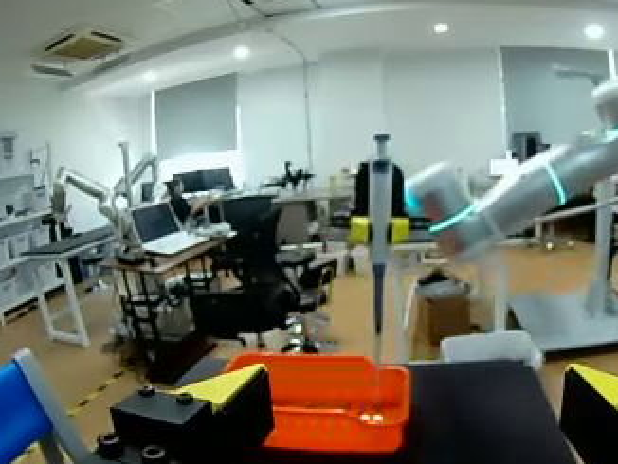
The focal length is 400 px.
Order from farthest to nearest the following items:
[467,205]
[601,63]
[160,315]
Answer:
1. [601,63]
2. [160,315]
3. [467,205]

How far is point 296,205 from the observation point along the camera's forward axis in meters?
4.179

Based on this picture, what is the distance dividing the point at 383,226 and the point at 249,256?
5.128 feet

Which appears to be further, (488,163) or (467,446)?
(488,163)

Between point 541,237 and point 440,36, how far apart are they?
105.96 inches

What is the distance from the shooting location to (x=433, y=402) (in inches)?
23.50

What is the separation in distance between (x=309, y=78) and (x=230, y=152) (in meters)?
1.505

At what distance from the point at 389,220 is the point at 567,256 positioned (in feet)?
12.562

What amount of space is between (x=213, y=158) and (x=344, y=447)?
551.4 centimetres

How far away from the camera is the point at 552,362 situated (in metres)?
1.769

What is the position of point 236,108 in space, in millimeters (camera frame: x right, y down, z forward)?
(-1091, -1703, 5470)

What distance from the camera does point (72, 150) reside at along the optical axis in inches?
186.96

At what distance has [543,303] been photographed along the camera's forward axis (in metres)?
2.255

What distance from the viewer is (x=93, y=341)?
9.243ft

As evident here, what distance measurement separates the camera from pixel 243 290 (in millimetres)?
1758

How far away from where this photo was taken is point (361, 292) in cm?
331.9

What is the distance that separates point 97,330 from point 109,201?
3.824 feet

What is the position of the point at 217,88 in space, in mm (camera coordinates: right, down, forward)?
(-1412, -2028, 5482)

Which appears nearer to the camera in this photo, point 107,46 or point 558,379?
point 558,379

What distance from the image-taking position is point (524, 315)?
85.74 inches

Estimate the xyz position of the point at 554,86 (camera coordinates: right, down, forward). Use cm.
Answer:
(318.0, -200.0, 438.6)

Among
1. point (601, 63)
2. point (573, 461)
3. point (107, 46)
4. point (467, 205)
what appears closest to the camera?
point (573, 461)
